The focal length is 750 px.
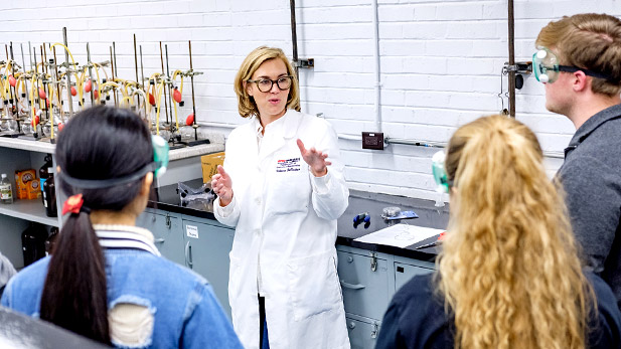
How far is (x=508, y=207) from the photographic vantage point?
121cm

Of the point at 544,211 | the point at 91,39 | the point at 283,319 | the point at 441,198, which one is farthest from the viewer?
the point at 91,39

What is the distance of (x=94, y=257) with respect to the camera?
1.24m

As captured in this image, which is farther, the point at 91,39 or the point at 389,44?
the point at 91,39

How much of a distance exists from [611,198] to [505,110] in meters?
1.41

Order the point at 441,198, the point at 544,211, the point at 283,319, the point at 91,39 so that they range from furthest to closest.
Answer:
the point at 91,39 > the point at 441,198 > the point at 283,319 > the point at 544,211

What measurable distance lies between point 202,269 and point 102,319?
89.3 inches

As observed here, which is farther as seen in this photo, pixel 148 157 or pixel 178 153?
pixel 178 153

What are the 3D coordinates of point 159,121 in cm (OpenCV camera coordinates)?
(-90, -32, 448)

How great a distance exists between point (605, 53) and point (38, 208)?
3461mm

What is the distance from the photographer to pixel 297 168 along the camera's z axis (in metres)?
2.73

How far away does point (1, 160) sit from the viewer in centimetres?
462

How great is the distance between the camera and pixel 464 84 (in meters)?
3.22

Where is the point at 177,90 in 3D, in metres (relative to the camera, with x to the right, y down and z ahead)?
(-0.75, -0.48, 4.21)

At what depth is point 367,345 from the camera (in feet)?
9.78

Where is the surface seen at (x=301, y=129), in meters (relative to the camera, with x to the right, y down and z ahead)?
(-0.03, -0.17, 2.81)

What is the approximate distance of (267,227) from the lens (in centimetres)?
275

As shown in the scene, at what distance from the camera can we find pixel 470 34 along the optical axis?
3164 millimetres

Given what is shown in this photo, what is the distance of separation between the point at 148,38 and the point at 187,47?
342 millimetres

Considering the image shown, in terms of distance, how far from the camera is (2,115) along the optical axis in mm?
4820

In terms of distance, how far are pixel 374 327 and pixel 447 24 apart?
1324mm

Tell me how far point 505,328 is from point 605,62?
0.89 metres

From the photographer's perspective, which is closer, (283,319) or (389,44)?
(283,319)
